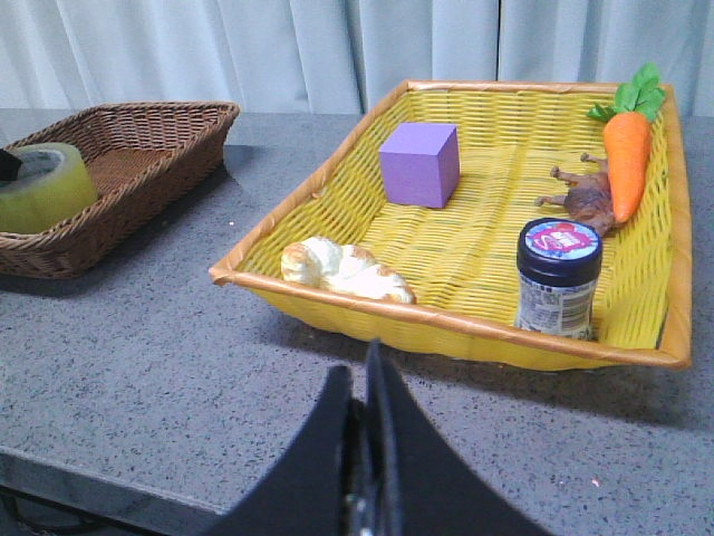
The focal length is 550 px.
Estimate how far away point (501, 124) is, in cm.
61.5
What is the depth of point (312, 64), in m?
0.80
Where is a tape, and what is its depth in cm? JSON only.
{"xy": [52, 189], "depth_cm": 52.1}
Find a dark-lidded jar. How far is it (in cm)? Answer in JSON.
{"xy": [559, 257], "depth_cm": 31.6}
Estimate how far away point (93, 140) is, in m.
0.74
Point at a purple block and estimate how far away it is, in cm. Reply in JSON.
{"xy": [420, 153], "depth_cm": 50.2}
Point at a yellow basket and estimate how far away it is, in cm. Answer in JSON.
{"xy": [519, 128], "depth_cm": 61.0}
